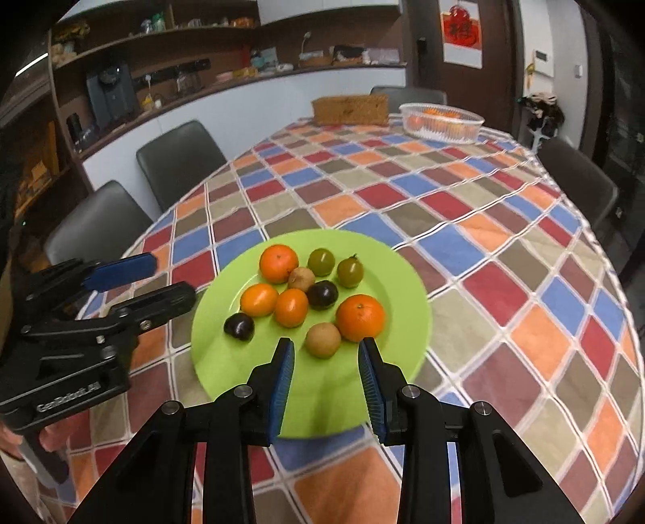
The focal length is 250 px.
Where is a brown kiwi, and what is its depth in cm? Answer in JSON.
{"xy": [322, 339], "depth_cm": 18.8}
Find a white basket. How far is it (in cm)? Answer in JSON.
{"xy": [441, 122], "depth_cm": 52.4}
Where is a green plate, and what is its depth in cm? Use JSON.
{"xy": [407, 322], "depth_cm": 19.9}
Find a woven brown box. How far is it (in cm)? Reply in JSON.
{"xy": [349, 109], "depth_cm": 67.9}
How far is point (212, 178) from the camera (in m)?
0.54
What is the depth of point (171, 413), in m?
0.06
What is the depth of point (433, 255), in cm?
27.0
